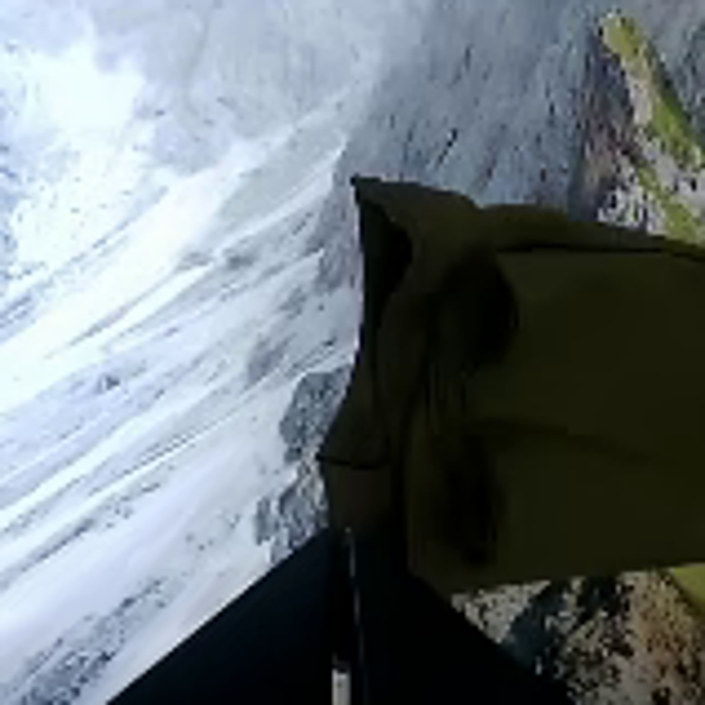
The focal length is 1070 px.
(1) What is the depth value of the surface at (x=121, y=348)?
[A] 45.1 centimetres
[B] 22.8 centimetres
Solution: [A] 45.1 centimetres
(2) Say how far the surface at (x=259, y=463) is from the surface at (x=157, y=135).
[A] 8.2 centimetres
[B] 15.4 centimetres
Solution: [B] 15.4 centimetres
(3) how far between the surface at (x=312, y=489) and the surface at (x=90, y=170)
[A] 18.1 centimetres
[B] 28.0 centimetres
Solution: [A] 18.1 centimetres
(4) Which object has the greater depth, the surface at (x=46, y=472) or the surface at (x=312, y=489)?
[A] the surface at (x=46, y=472)
[B] the surface at (x=312, y=489)
Solution: [B] the surface at (x=312, y=489)
(5) Depth to the surface at (x=104, y=463), please.
[A] 45.4 centimetres
[B] 142.1 centimetres
[C] 251.5 centimetres
[D] 80.3 centimetres
Solution: [A] 45.4 centimetres
(6) Let me know the depth of the surface at (x=90, y=170).
[A] 88.0 centimetres
[B] 43.6 centimetres
Solution: [B] 43.6 centimetres
(7) If you measured straight from the surface at (x=46, y=472) to the surface at (x=121, y=348) with a ruler, what would you get?
[A] 10.8 centimetres
[B] 6.1 centimetres
Solution: [B] 6.1 centimetres
(8) Could you estimate how far the surface at (x=259, y=463) is from the camera?
[A] 49.2 centimetres
[B] 87.2 centimetres
[C] 154.6 centimetres
[D] 274.3 centimetres
Solution: [A] 49.2 centimetres
